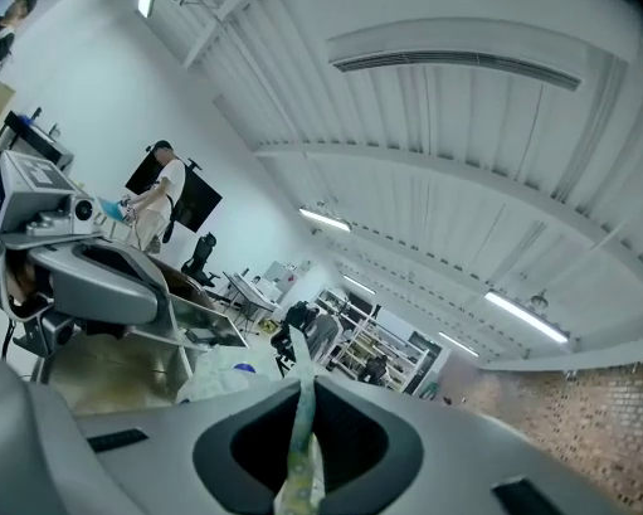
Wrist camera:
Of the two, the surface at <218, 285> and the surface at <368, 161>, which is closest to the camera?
The surface at <368, 161>
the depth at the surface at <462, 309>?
About 3.09 m
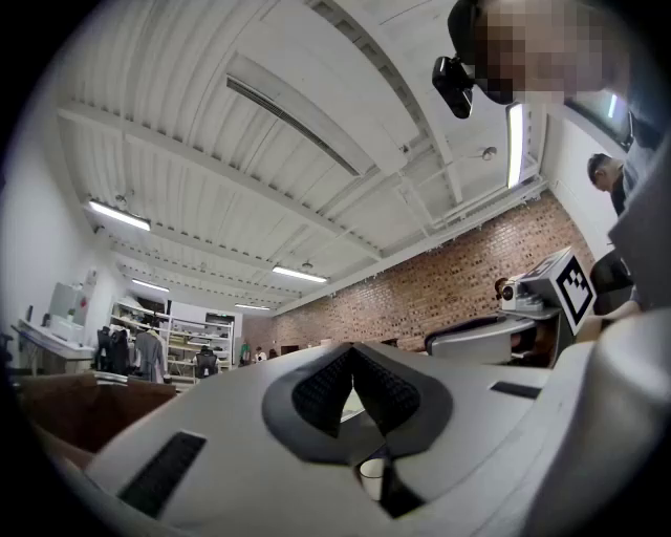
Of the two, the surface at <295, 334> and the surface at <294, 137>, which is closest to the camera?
The surface at <294, 137>
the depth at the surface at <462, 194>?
About 1.88 m
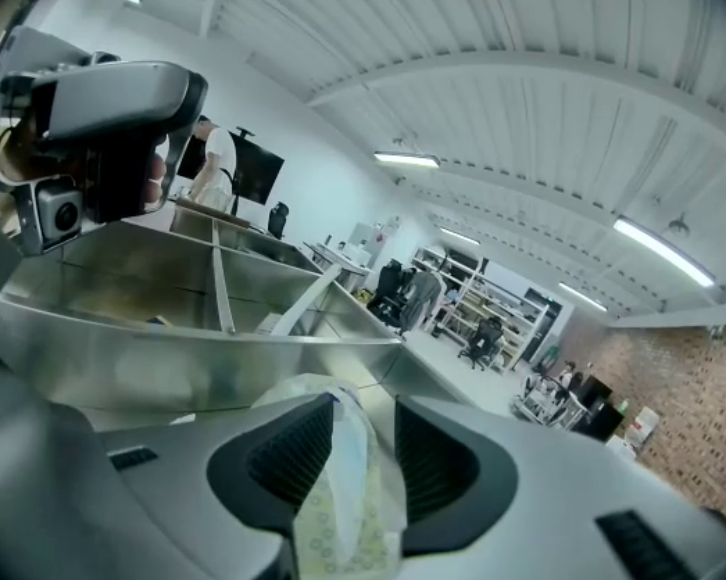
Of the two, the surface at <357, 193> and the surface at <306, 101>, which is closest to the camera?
The surface at <306, 101>
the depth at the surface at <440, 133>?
About 2.10 m
